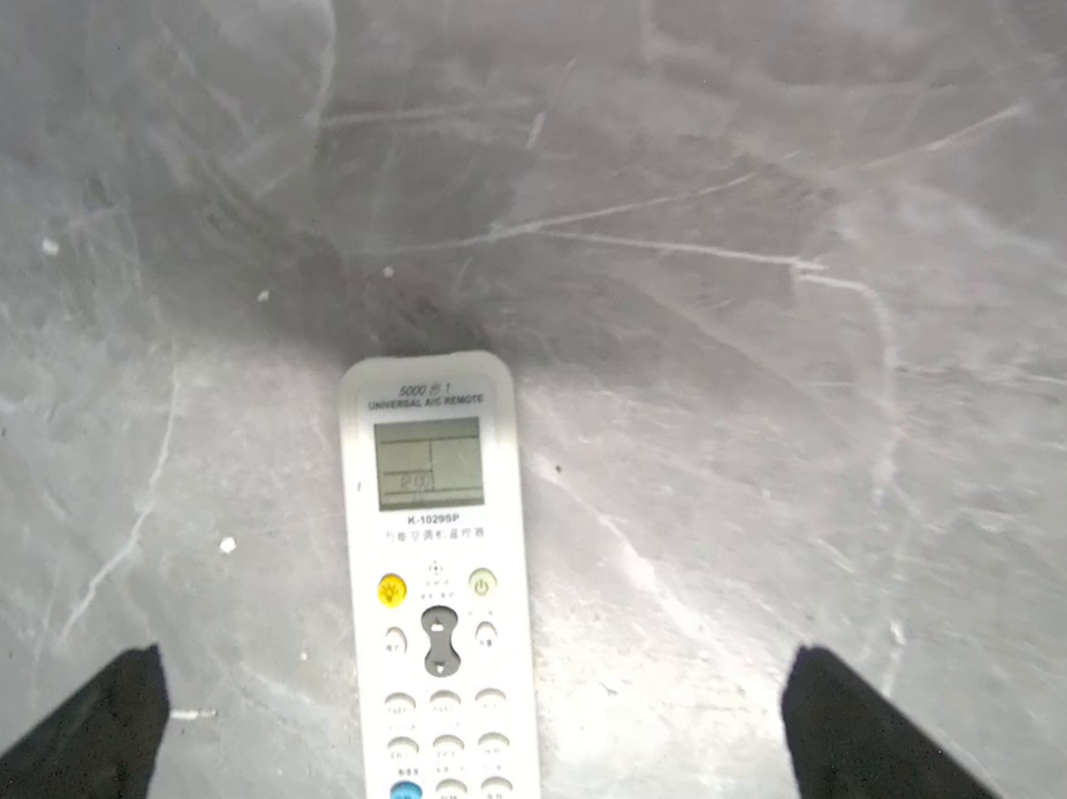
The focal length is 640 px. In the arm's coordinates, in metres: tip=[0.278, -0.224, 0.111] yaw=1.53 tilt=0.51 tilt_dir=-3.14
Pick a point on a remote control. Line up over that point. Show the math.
Remote control: pixel (438, 604)
Going straight down, the gripper lands at: (484, 523)
Error right in the image ~ -0.013 m
Error up in the image ~ -0.022 m
Image right, in the arm's axes = (cos(yaw), sin(yaw)) = (cos(1.53), sin(1.53)) = (0.041, 0.999)
Image up, in the arm's axes = (-sin(yaw), cos(yaw)) = (-0.999, 0.041)
Move = error right * image right + error up * image up = -0.013 * (0.041, 0.999) + (-0.022) * (-0.999, 0.041) = (0.021, -0.014) m
Target = tip + move = (0.278, -0.224) + (0.021, -0.014) = (0.299, -0.238) m
Distance to move = sqrt(0.021**2 + (-0.014)**2) = 0.025 m
Lined up before the move (within 0.02 m)? 0.025 >= 0.02, so no
